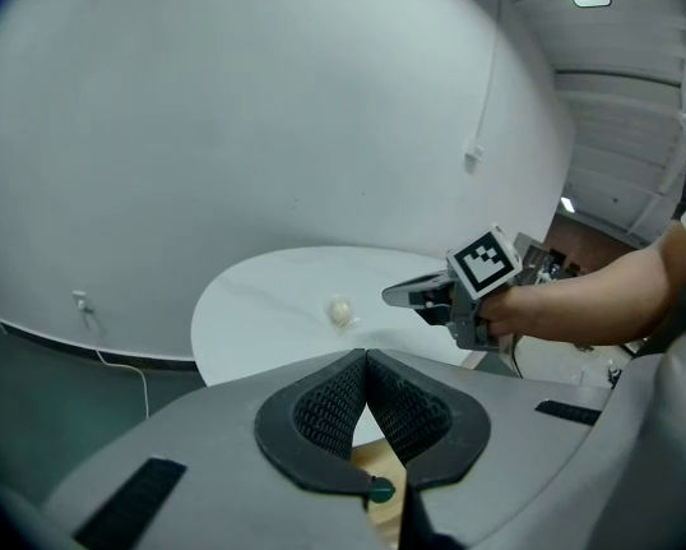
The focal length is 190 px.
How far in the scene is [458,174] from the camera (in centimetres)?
77.1

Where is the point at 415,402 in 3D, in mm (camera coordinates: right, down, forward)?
(28, 52, 67)

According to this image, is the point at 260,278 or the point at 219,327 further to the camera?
the point at 260,278

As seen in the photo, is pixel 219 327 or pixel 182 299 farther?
pixel 182 299

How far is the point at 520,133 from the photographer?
0.74 metres

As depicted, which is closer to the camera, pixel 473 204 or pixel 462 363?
pixel 462 363

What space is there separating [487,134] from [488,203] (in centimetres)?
41.2

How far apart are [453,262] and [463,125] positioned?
906 millimetres

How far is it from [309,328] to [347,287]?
0.601ft

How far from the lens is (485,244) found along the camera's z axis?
184mm

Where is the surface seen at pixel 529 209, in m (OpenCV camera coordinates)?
(1.565, -0.518, 1.144)

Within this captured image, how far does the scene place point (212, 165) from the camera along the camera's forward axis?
0.49 meters

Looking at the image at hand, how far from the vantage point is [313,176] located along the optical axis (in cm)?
61.1

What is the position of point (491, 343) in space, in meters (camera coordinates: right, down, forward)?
(0.206, 0.102, 0.223)

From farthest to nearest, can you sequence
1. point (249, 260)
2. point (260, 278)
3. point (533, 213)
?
point (533, 213), point (249, 260), point (260, 278)

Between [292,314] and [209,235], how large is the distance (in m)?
0.48

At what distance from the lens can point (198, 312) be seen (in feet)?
1.02

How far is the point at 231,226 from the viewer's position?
1.999 feet

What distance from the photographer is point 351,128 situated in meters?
0.55

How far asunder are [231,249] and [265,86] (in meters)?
0.55

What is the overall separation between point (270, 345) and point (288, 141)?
586 mm

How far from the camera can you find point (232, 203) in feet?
1.88

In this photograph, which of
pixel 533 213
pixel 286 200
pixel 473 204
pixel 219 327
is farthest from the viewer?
pixel 533 213
